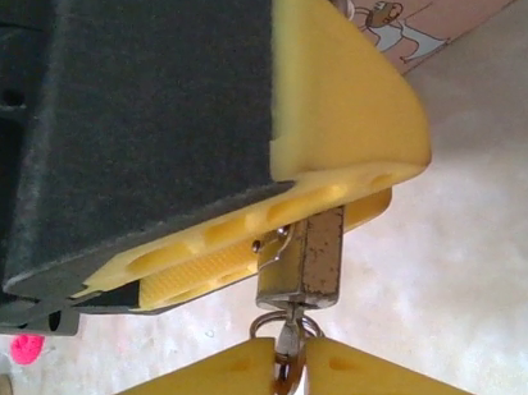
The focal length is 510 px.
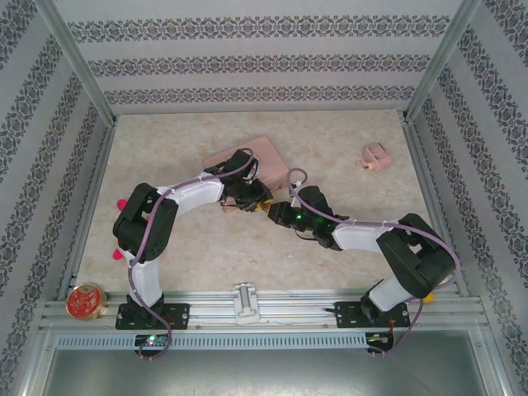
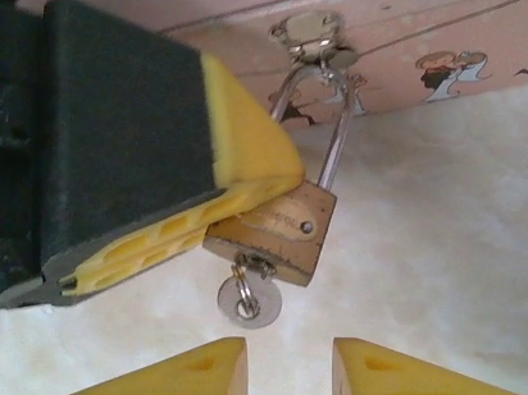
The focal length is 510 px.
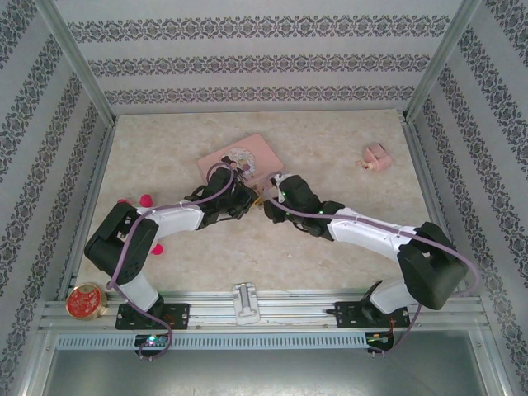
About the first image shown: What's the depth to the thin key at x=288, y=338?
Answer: About 93 millimetres
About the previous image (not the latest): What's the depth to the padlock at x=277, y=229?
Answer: About 130 millimetres
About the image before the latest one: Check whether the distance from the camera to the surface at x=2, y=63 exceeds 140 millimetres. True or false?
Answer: False
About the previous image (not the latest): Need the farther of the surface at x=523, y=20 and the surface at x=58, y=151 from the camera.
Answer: The surface at x=523, y=20
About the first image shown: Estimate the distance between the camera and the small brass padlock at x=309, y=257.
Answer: About 94 millimetres
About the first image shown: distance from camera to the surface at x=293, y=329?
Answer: About 95 millimetres
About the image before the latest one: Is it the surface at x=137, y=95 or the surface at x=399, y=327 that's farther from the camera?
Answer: The surface at x=399, y=327
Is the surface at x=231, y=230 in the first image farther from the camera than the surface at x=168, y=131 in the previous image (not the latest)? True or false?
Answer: False
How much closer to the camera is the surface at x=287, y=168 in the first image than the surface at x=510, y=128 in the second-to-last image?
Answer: 125 millimetres
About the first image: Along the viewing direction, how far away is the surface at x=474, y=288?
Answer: About 143 millimetres
